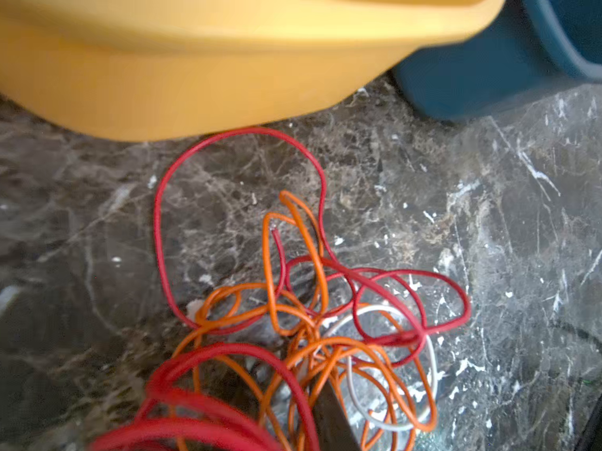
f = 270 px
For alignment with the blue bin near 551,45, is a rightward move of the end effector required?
yes
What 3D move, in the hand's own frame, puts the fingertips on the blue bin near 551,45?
right by 9.7 centimetres, up by 10.2 centimetres and forward by 5.1 centimetres
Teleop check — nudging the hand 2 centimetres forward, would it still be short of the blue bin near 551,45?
yes
